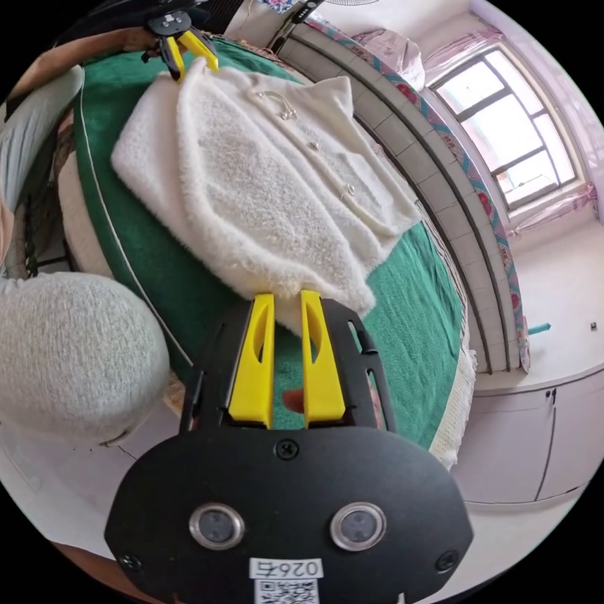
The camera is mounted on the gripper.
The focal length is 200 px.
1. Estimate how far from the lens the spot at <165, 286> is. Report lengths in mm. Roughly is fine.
177
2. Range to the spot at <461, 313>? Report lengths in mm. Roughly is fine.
678
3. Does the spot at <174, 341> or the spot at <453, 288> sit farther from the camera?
spot at <453, 288>
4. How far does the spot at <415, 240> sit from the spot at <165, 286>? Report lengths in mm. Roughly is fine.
663
